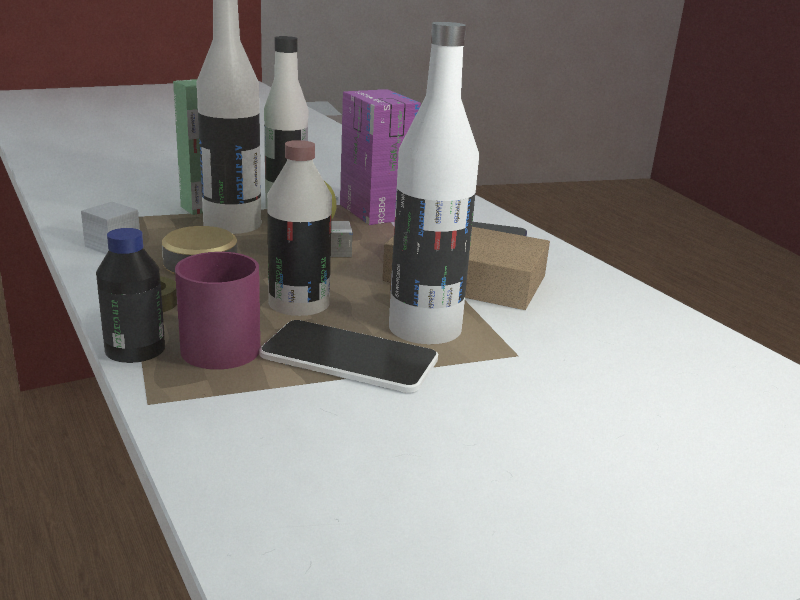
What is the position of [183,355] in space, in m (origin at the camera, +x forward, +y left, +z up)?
(0.757, 0.201, -0.052)

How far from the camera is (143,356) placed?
2.460 ft

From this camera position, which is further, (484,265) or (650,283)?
(650,283)

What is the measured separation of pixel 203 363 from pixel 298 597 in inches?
11.60

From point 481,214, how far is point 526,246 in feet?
0.816

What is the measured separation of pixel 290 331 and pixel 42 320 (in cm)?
140.2

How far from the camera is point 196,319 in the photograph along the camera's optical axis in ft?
2.384

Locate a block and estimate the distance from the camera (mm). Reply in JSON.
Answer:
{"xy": [106, 222], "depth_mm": 951}

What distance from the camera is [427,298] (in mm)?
792

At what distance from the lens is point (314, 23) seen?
3.289 metres

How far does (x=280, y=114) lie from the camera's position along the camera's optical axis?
1088 mm

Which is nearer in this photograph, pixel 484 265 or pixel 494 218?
pixel 484 265

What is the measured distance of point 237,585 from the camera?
1.676ft

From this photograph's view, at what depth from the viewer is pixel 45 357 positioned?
2.022 meters

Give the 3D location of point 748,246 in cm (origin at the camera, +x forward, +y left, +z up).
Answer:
(328.1, -140.4, 21.5)

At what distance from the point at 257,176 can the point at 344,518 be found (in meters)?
0.589

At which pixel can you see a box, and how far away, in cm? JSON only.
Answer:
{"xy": [373, 151], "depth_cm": 107.1}

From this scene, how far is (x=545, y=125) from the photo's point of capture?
3801 millimetres

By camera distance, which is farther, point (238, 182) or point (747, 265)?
point (747, 265)
